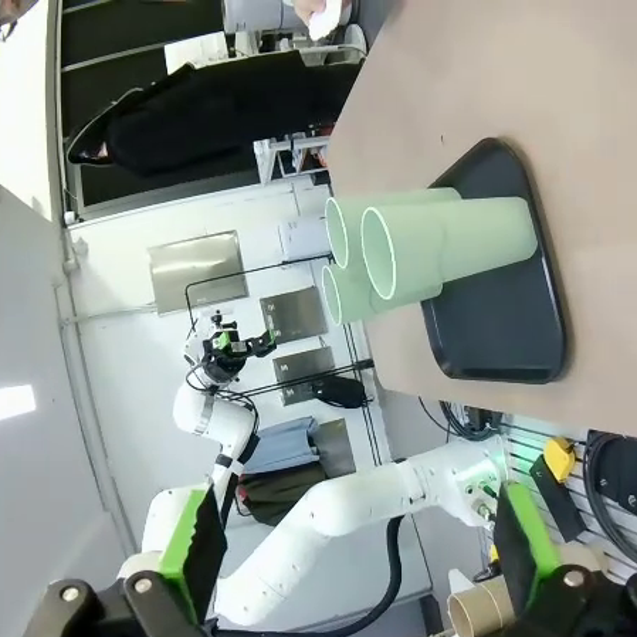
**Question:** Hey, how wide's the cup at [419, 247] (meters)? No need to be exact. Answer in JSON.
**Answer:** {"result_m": 0.07}

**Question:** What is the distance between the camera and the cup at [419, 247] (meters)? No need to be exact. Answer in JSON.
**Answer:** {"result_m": 0.43}

